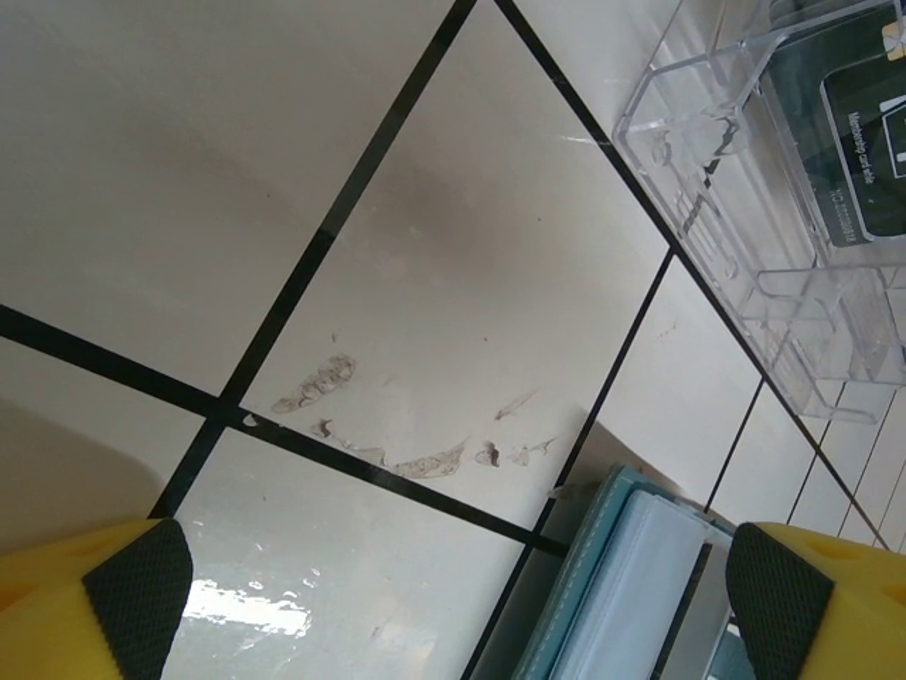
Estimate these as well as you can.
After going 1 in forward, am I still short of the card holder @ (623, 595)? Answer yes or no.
Yes
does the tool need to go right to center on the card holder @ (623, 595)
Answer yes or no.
Yes
